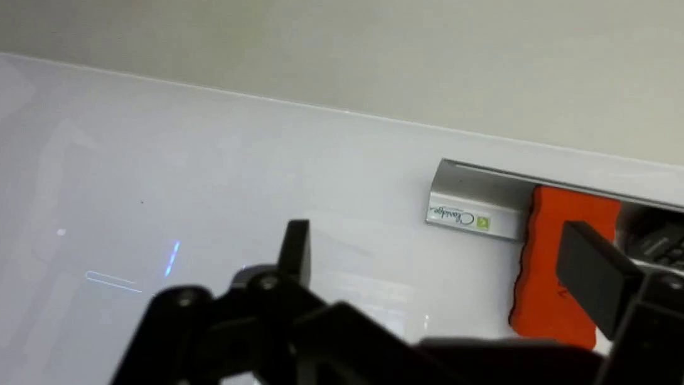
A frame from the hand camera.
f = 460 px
Input: What's the distance to pixel column 186, row 33 from the camera position?
A: 83.1 centimeters
B: 41.8 centimeters
Output: B: 41.8 centimeters
Input: What's the distance to pixel column 592, row 65 from the camera position?
A: 59.6 centimeters
B: 35.0 centimeters
Output: B: 35.0 centimeters
Input: What's the distance to pixel column 480, row 173 from the camera position?
A: 18.3 centimeters
B: 33.8 centimeters
Output: B: 33.8 centimeters
Input: What's the distance to pixel column 504, row 304 from the camera position?
A: 50.7 centimeters
B: 36.1 centimeters
Output: B: 36.1 centimeters
Input: What's the distance to pixel column 472, row 88 from the camera position?
A: 73.9 centimeters
B: 38.9 centimeters
Output: B: 38.9 centimeters
Input: What's the distance to pixel column 620, row 241 from the camera position?
A: 35.5 centimeters
B: 70.5 centimeters
Output: A: 35.5 centimeters
